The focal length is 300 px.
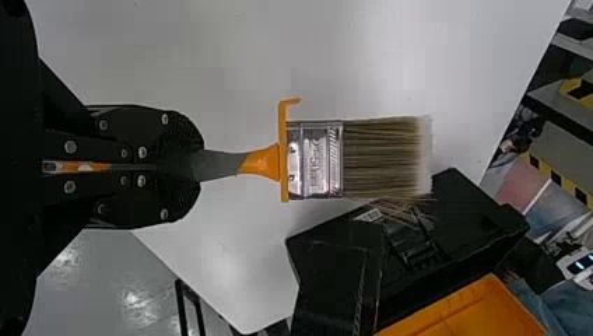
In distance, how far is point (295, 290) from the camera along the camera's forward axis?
2.120ft

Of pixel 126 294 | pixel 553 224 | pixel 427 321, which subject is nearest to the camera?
pixel 427 321

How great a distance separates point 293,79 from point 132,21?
14.1cm

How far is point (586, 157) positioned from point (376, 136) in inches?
102.66

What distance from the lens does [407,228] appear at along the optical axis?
1.490 feet

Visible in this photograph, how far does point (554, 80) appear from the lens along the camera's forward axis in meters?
1.880

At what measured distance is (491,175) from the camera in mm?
2671

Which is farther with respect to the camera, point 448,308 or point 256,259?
point 448,308

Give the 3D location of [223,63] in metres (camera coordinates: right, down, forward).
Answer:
(-0.063, -0.088, 0.259)

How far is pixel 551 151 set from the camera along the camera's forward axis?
2193mm

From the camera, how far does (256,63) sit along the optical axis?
0.271 metres

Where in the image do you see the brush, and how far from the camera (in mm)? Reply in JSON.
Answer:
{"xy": [315, 160], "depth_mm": 191}

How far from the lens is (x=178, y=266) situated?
1.408 feet

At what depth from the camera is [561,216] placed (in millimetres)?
4468

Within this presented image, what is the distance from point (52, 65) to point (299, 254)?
1.214ft

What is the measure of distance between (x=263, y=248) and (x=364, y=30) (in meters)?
0.346

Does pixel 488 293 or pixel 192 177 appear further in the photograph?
pixel 488 293

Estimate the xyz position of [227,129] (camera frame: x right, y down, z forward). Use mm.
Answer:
(-70, -37, 306)
